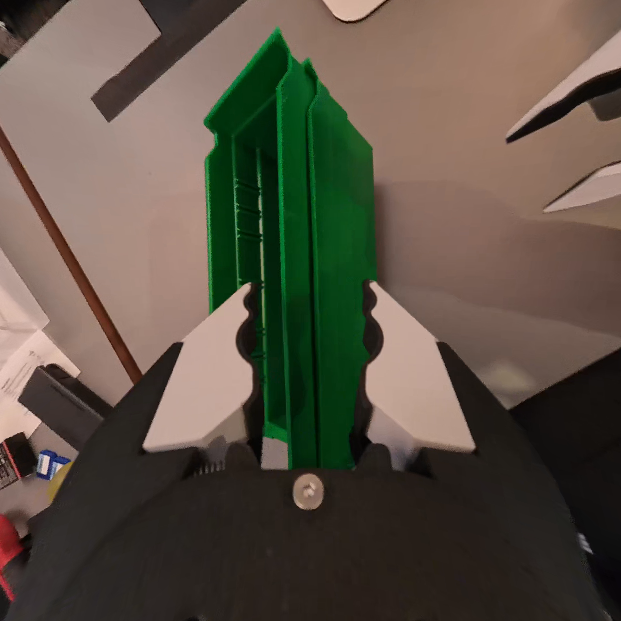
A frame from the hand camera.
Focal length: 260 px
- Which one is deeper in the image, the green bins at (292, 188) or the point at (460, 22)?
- The point at (460, 22) is the farther one.
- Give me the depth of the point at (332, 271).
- Roughly 0.184 m.
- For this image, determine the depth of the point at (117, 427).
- 0.064 m or so.
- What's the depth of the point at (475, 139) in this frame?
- The depth is 0.283 m.
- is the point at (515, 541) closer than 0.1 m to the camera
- yes
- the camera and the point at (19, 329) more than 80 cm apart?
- no
